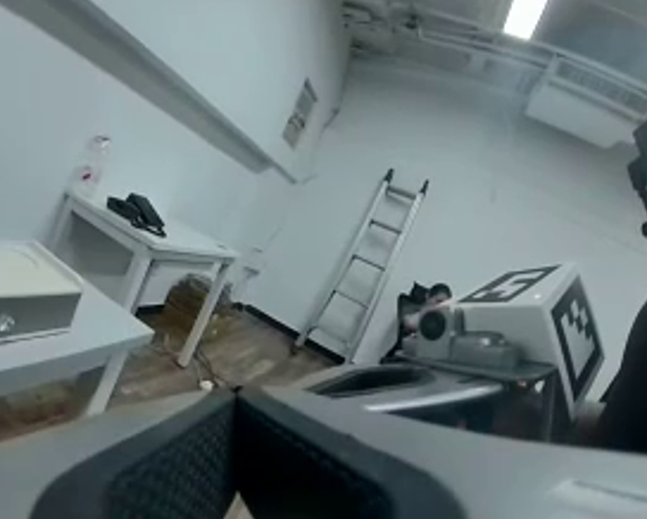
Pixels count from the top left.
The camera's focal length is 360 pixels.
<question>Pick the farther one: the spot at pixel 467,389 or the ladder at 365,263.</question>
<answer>the ladder at 365,263</answer>
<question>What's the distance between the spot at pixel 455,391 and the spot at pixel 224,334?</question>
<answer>2.83 m</answer>
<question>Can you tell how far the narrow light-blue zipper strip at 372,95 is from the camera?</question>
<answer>no narrow light-blue zipper strip in view</answer>
